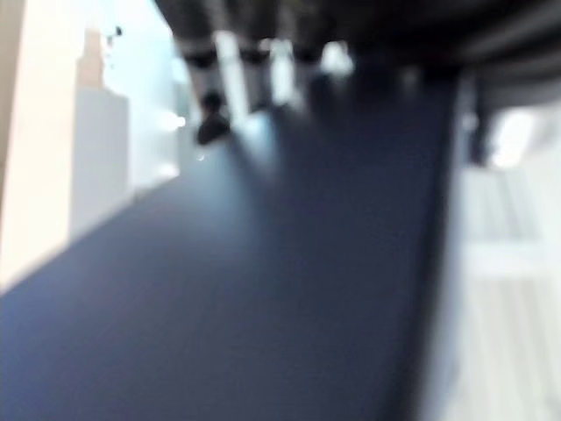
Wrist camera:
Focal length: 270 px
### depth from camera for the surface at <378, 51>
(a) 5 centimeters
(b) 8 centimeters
(b) 8 centimeters

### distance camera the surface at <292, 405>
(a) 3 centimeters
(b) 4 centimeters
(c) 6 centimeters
(a) 3 centimeters

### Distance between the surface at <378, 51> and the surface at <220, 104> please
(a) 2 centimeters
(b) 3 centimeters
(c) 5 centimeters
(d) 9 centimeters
(c) 5 centimeters

